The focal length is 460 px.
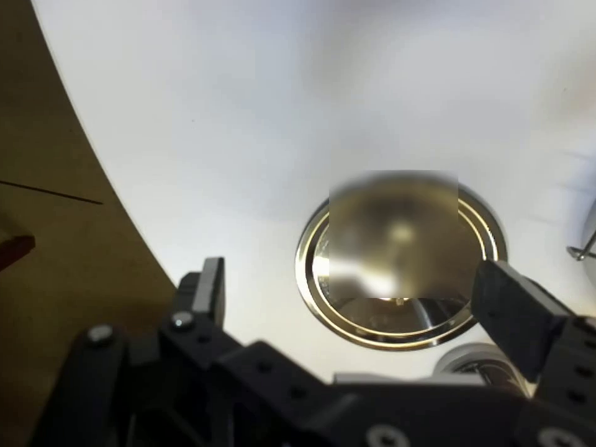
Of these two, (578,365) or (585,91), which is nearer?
(578,365)

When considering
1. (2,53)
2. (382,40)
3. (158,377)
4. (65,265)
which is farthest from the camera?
(65,265)

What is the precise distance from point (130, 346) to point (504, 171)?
6.96 inches

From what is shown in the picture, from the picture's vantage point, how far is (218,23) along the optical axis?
19.2 centimetres

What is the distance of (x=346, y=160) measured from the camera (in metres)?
0.214

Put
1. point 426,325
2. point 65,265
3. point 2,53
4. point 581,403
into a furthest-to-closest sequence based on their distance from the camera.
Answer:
point 65,265 → point 2,53 → point 426,325 → point 581,403

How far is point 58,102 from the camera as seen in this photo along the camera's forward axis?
101.8 cm

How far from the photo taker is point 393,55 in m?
0.193

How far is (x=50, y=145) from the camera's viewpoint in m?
1.070

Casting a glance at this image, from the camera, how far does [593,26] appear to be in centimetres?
18.4

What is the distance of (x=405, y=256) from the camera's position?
23.3 centimetres

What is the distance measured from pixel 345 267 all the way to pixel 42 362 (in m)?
1.465

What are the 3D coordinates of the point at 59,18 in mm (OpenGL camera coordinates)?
(-107, 92, -197)

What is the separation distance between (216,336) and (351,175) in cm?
12.8

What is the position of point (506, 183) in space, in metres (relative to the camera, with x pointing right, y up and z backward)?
(0.094, 0.018, -0.214)

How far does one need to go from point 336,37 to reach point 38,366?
5.085ft

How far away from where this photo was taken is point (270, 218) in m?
0.230

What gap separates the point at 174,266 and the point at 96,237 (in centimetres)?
104.1

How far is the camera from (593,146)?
8.02 inches

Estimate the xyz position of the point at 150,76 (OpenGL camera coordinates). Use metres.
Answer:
(-0.067, 0.067, -0.204)

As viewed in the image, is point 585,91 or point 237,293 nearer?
point 585,91

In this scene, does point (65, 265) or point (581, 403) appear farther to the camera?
point (65, 265)

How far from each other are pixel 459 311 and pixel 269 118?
140 millimetres
